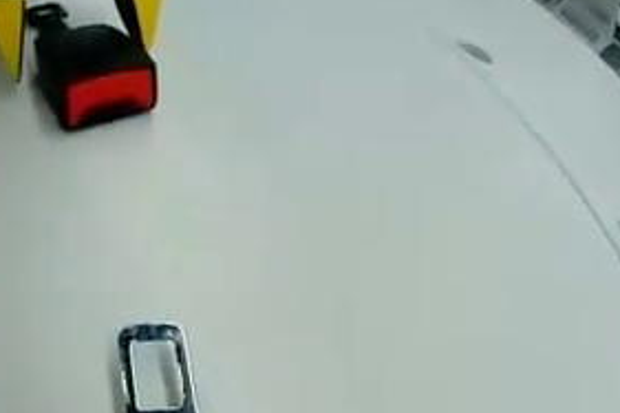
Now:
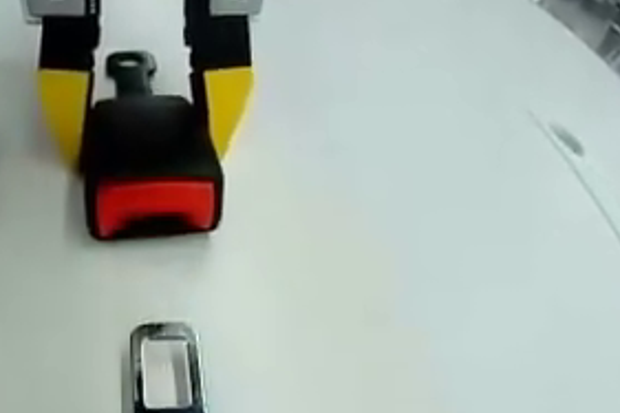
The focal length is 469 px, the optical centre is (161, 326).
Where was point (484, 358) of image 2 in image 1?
[387, 207]
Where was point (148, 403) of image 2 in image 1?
moved
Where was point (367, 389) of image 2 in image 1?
[276, 224]
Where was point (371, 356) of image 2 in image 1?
[278, 202]
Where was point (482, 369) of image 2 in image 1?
[385, 214]
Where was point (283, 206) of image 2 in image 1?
[198, 105]
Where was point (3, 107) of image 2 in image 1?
out of view
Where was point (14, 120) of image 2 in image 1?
out of view
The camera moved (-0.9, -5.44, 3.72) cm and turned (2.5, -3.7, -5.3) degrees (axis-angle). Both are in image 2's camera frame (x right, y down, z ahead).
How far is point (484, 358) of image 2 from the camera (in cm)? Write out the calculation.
In image 1: (387, 207)
Lens distortion: too large to triangulate
Estimated depth ~ 17.2 cm
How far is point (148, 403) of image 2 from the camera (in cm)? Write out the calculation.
In image 1: it moved, so can't triangulate
Estimated depth ~ 14.2 cm
